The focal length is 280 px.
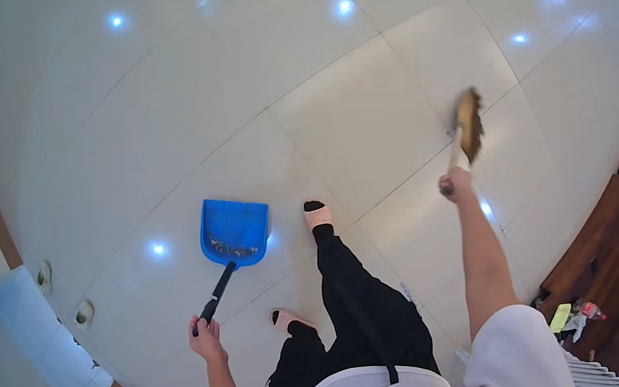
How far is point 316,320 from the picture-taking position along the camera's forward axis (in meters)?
1.173

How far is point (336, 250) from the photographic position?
0.936 meters

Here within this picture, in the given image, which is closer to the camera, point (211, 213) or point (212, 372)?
point (212, 372)

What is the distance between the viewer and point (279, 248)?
3.887 feet

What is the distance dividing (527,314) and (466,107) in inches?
46.14

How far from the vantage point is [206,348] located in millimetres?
484

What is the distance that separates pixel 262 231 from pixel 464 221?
782mm

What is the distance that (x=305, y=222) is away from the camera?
1.160 meters

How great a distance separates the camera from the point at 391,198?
1.187 metres

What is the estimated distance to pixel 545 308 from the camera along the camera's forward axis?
1.240 m

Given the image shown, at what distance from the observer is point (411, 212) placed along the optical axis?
119.4 cm

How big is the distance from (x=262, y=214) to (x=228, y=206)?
0.468 ft

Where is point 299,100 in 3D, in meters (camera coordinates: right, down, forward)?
(-0.046, -0.382, 1.126)

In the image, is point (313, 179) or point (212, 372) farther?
point (313, 179)

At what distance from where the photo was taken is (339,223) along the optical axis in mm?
1187

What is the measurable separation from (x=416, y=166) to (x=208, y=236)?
0.924 m

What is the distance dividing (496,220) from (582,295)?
3.349ft

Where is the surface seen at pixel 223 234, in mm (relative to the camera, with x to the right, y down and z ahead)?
(-346, 164, 1085)

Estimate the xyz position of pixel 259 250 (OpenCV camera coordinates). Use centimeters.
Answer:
(-20.0, 22.2, 108.3)

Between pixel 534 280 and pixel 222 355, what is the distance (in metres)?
1.813
